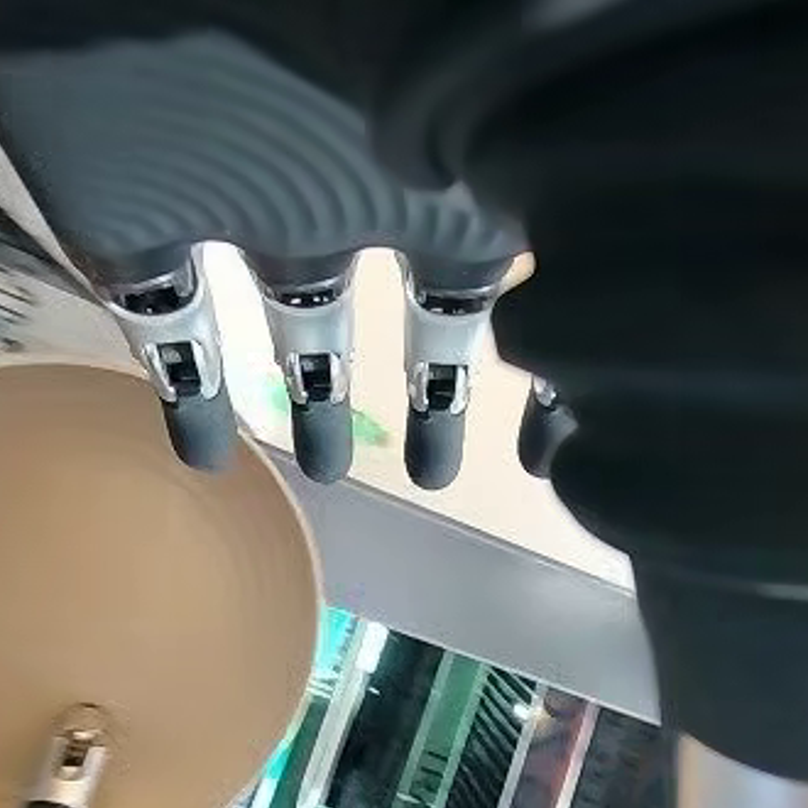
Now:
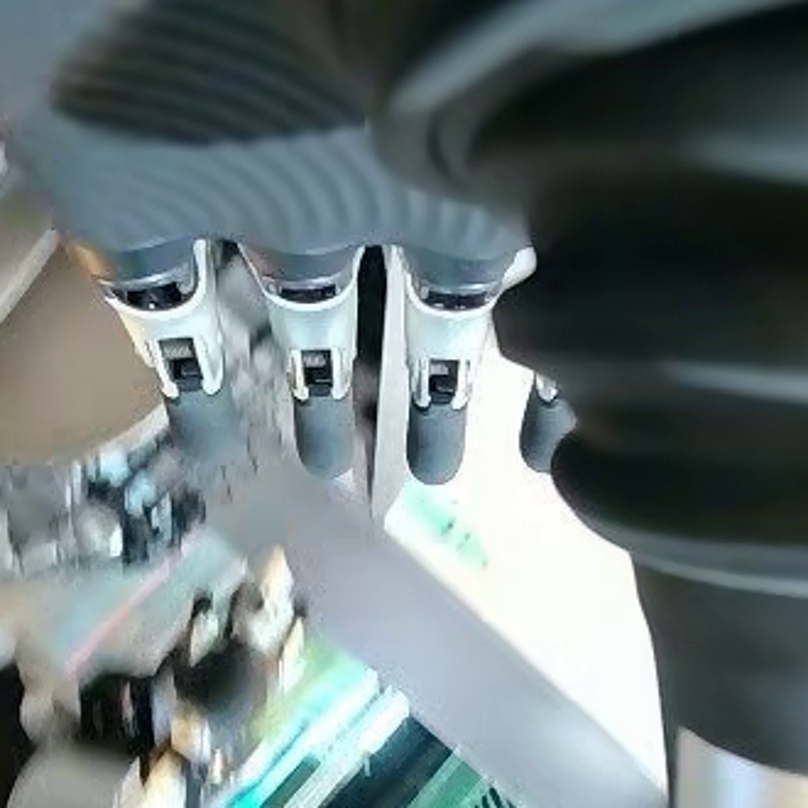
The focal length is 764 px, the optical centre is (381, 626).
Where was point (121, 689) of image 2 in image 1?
moved
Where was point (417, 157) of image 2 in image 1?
on the gripper
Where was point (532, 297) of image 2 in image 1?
on the gripper
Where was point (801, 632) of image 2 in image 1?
on the gripper
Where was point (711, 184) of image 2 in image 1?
on the gripper
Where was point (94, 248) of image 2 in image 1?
on the gripper
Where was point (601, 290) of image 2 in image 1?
on the gripper
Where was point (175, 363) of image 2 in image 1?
on the gripper
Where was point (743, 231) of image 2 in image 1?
on the gripper
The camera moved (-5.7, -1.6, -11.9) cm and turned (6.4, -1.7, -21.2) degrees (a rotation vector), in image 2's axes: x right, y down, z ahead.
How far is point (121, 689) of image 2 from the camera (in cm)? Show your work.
Match in image 1: it moved, so can't triangulate
Estimated depth ≈ 35.7 cm
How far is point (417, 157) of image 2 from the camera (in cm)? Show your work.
Match in image 1: it moves with the camera, so can't triangulate
Estimated depth ≈ 6.5 cm
